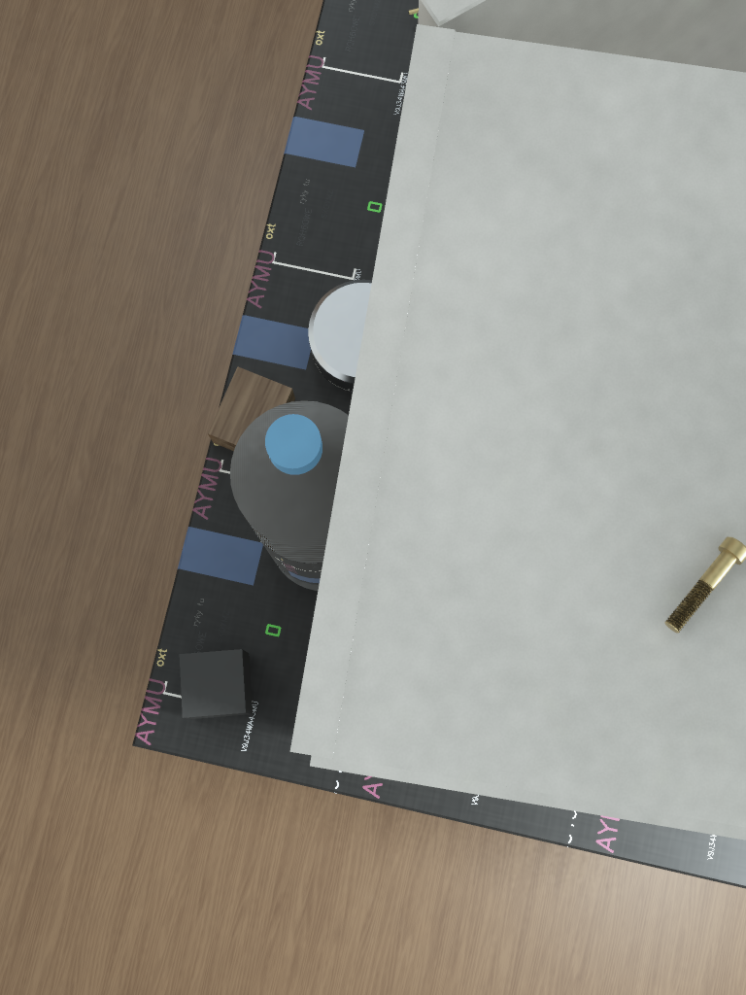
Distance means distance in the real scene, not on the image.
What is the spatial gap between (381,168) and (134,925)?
3.426ft

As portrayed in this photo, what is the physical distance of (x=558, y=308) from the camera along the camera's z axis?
0.44 meters

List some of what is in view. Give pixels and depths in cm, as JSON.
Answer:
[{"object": "bolt", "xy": [707, 582], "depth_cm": 41.6}]

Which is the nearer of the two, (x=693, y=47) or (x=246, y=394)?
(x=693, y=47)

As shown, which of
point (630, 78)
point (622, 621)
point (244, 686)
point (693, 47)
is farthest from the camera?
point (244, 686)

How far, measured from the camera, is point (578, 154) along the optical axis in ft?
1.49

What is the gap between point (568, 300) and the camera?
444 millimetres

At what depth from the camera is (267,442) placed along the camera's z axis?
67.4 cm

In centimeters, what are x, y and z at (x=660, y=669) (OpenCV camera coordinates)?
(9.5, 5.7, 41.9)

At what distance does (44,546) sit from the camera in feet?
5.59

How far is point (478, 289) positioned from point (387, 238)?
3.7 cm

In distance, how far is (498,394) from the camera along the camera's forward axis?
0.44 metres

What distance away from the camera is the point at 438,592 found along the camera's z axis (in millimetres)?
425

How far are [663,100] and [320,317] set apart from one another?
1.770 ft

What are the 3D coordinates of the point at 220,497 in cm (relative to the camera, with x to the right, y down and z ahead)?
(-11.9, 0.0, 98.7)

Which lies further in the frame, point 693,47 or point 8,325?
point 8,325

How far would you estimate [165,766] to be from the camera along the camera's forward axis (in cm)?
164.5

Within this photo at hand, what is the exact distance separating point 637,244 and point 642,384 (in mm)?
52
